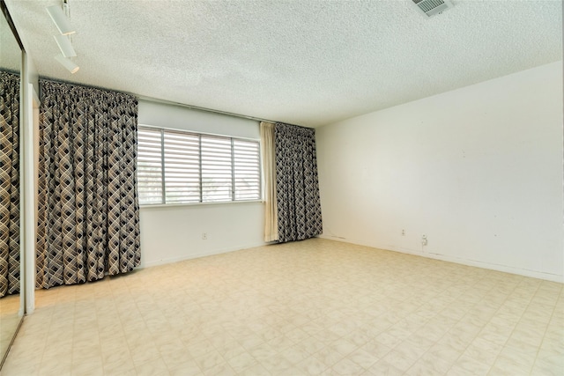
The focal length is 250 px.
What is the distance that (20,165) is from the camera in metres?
2.13

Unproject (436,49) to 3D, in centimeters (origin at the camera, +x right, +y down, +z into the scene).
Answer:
(152, -136, 250)

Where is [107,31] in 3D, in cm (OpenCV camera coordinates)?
(-144, -130, 210)

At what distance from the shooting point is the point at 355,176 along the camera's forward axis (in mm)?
4859

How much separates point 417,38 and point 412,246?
300cm

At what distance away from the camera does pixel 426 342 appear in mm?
1729

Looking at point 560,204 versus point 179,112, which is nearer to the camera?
point 560,204

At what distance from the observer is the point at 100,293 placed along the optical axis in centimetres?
272

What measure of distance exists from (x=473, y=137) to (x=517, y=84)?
724mm

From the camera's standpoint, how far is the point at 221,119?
439cm

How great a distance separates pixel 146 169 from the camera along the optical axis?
12.0 ft

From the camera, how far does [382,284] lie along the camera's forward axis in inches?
110

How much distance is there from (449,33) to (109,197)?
4078 millimetres

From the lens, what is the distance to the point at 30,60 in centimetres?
244

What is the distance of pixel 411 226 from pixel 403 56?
2.57 metres

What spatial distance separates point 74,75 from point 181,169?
168cm

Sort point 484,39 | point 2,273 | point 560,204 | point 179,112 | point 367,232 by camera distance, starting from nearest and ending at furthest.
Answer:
1. point 2,273
2. point 484,39
3. point 560,204
4. point 179,112
5. point 367,232

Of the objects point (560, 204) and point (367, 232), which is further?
point (367, 232)

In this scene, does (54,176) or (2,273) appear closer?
(2,273)

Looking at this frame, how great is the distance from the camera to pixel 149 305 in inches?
94.1

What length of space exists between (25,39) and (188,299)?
271cm

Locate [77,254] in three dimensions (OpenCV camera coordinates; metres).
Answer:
(-2.42, 0.78, 2.99)

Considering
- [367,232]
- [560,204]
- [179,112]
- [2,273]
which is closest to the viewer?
[2,273]
